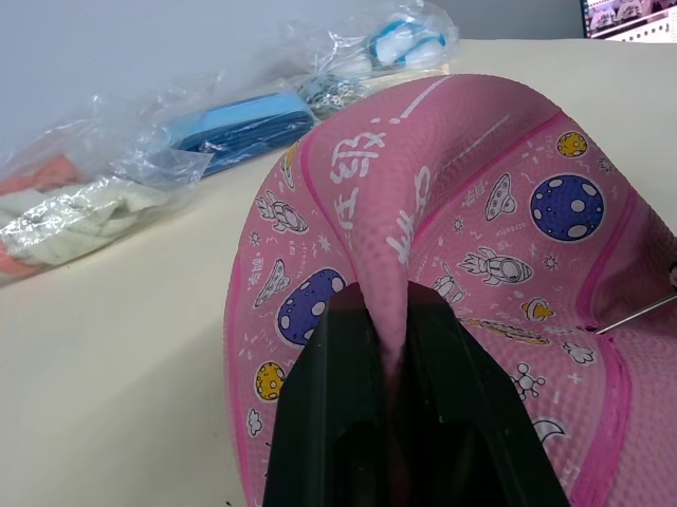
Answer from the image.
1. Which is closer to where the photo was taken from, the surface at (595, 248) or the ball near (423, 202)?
ball near (423, 202)
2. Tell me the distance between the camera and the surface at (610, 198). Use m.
0.138
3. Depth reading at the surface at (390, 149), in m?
0.088
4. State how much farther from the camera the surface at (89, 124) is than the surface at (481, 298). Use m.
0.353
